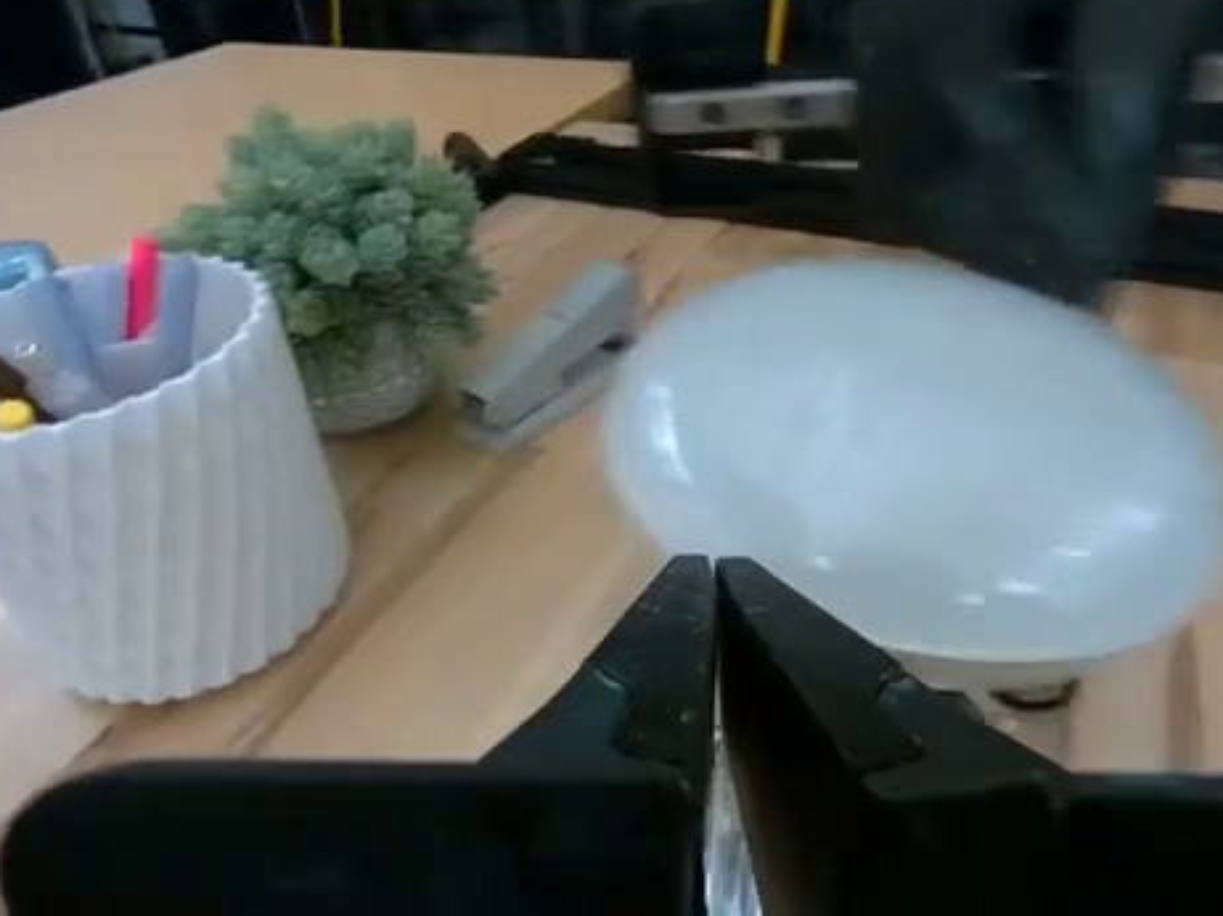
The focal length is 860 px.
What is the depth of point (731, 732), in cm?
9.0
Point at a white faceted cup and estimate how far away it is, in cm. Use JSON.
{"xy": [141, 517], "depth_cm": 25.3}
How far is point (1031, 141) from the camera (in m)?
0.16
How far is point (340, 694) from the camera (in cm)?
30.1
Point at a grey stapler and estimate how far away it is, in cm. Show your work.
Location: (541, 377)
Endpoints: (477, 442), (637, 287)
Apparent size = sqrt((637 - 477)**2 + (442 - 287)**2) = 223 px
Real size ~ 11.6 cm
Depth = focal length * real size / apparent size = 860 * 11.6 / 223 = 44.7 cm
